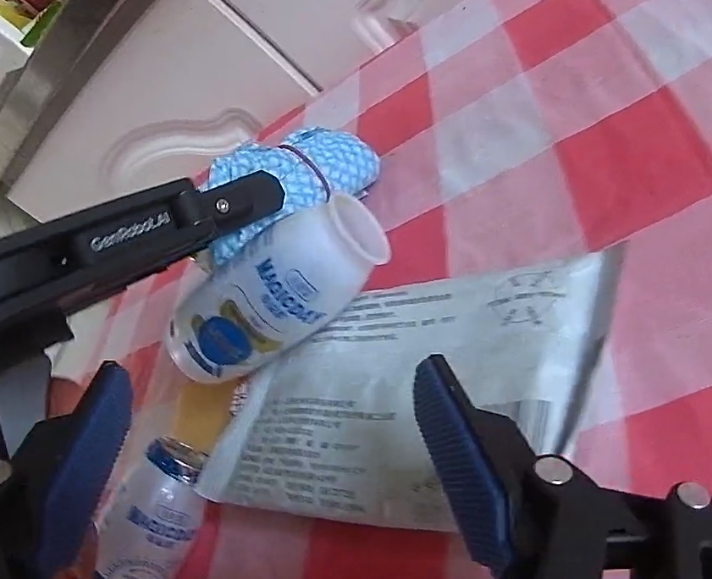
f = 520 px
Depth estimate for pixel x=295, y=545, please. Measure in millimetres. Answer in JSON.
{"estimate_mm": 177}

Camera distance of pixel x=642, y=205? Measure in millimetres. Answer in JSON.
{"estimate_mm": 153}

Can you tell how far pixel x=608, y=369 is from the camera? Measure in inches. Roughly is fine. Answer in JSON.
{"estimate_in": 5}

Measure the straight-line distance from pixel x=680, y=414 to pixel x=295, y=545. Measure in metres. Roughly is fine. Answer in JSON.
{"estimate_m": 0.14}

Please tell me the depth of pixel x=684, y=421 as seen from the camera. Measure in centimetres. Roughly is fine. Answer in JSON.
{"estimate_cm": 11}

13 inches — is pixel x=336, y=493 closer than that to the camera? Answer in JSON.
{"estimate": true}

